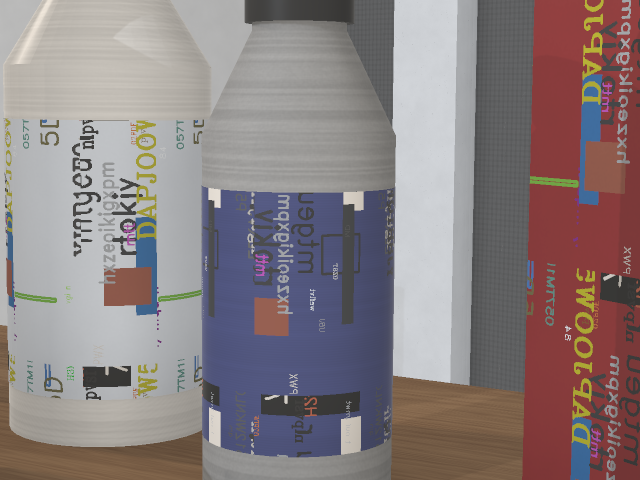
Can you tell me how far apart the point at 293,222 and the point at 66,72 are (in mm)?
102

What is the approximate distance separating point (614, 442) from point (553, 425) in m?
0.023

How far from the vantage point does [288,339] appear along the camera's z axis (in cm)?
33.8

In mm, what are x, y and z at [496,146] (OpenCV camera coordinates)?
(413, -219, 3049)

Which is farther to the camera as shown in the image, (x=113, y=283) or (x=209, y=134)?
(x=113, y=283)

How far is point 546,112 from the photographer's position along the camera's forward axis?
34.1cm

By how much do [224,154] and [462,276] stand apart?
2.765m

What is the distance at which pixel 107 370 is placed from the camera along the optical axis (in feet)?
1.322

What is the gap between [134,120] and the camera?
397 millimetres

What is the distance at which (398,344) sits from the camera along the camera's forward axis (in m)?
3.117

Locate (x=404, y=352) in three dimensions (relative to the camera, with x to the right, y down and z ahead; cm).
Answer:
(20.2, 26.9, 311.1)

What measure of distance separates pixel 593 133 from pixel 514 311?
2757mm

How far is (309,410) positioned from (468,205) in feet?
9.086

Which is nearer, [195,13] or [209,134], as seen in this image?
[209,134]

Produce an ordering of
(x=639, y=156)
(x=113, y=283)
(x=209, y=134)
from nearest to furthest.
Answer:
(x=639, y=156) < (x=209, y=134) < (x=113, y=283)

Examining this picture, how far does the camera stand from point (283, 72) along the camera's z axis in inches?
13.34

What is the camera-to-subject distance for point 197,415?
1.390ft

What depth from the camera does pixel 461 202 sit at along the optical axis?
3048 mm

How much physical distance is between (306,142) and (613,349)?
93 millimetres

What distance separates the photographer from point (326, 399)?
0.341 m

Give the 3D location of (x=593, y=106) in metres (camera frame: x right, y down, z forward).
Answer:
(0.069, -0.033, 0.326)

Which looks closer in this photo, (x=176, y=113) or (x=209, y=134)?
(x=209, y=134)

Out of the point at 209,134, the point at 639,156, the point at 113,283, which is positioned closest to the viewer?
the point at 639,156
